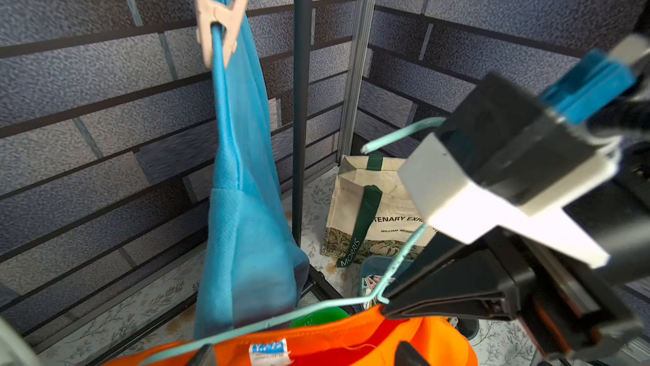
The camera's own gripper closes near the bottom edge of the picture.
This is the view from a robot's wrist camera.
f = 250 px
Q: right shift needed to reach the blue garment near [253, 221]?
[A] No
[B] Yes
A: A
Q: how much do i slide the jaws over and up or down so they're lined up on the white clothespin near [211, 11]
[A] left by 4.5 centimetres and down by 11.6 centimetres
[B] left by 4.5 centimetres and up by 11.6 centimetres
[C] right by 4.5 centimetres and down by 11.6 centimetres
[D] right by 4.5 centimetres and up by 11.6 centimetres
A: B
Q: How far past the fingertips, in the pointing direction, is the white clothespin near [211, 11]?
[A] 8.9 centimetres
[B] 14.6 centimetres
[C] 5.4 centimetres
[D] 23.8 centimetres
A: A
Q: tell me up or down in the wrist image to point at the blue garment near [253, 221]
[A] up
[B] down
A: A
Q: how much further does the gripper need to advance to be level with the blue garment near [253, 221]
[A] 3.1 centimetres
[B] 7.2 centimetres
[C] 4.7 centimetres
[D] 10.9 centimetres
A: B
